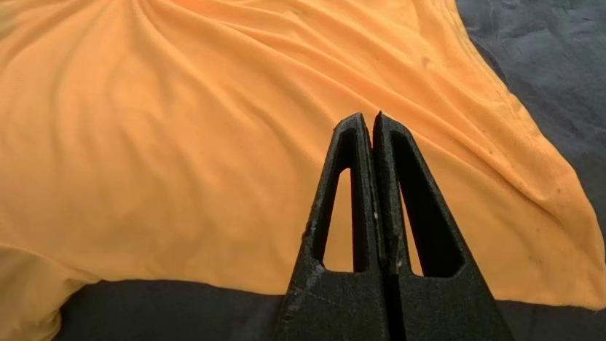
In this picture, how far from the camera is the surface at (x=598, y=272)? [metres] 0.287 m
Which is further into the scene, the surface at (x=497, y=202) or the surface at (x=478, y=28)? The surface at (x=478, y=28)
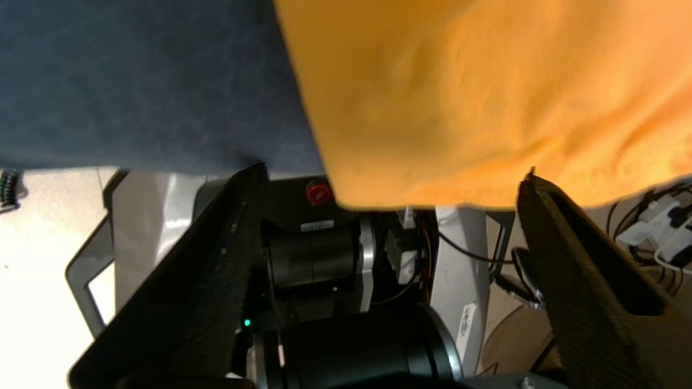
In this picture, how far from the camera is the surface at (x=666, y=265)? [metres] 0.966 m
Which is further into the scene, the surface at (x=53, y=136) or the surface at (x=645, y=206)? The surface at (x=645, y=206)
